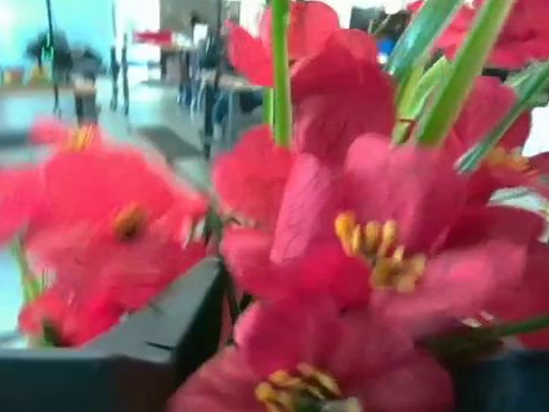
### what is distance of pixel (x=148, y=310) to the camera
0.070 m

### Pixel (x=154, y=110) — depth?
4.878 m

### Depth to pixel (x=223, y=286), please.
0.100 m

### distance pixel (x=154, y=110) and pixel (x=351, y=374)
5.212 m

